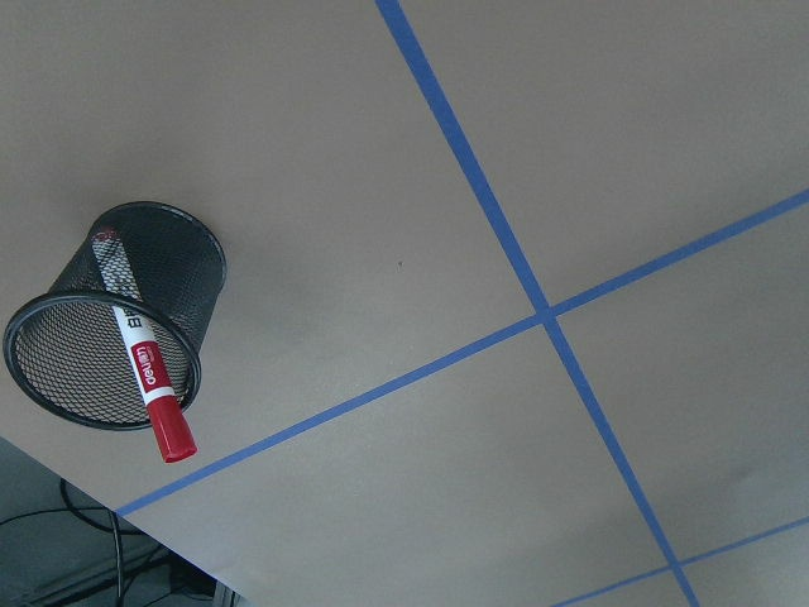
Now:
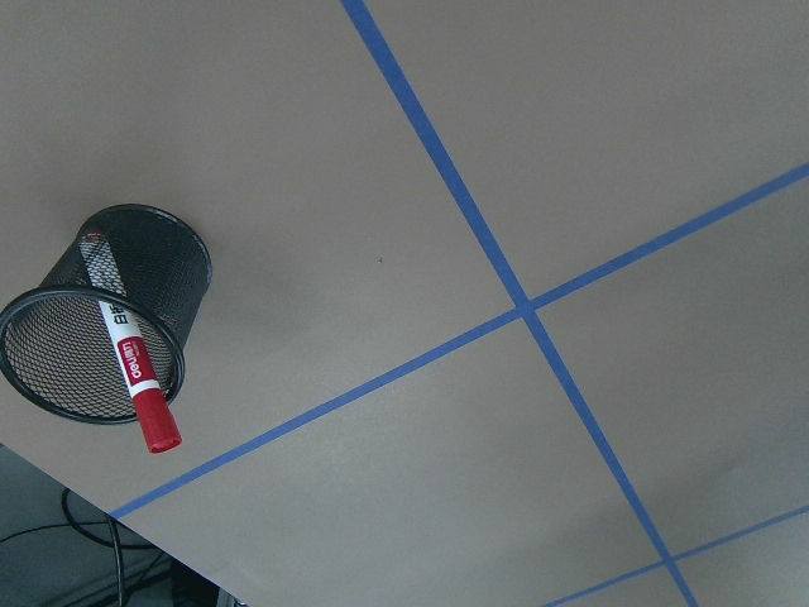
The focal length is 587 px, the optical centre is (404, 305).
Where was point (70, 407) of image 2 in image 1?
[81, 412]
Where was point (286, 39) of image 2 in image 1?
[311, 35]
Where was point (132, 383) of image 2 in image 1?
[146, 390]
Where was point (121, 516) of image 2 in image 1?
[126, 514]
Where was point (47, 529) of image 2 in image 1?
[46, 513]
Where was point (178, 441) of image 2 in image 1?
[193, 451]
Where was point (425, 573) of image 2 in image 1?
[431, 574]
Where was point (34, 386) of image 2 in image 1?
[45, 391]
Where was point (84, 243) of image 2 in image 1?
[97, 243]
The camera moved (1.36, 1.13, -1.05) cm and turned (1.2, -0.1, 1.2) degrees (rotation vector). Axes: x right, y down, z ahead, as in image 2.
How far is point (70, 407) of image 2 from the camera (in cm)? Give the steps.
Match in image 1: (81, 412)
Lens distortion: small
Without the rotation = (81, 412) rotated by (-1.2, 0.1, -1.2) degrees = (83, 431)
Disparity in y = 431 − 407 = 24 px
Pixels from centre = 431 − 305 = 126 px
Depth = (focal length × move down − pixels from centre × move ahead) ÷ disparity = (587 × 1.13 − 126 × (-1.05)) ÷ 24 = (663.31 − (-132.3)) ÷ 24 = 795.61 ÷ 24 = 33.2 cm
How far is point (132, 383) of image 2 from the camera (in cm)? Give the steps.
Match in image 1: (146, 390)
Lens distortion: small
Without the rotation = (146, 390) rotated by (-1.2, 0.1, -1.2) degrees = (148, 408)
Disparity in y = 408 − 383 = 25 px
Pixels from centre = 408 − 305 = 103 px
Depth = (focal length × move down − pixels from centre × move ahead) ÷ disparity = (587 × 1.13 − 103 × (-1.05)) ÷ 25 = (663.31 − (-108.15)) ÷ 25 = 771.46 ÷ 25 = 30.9 cm
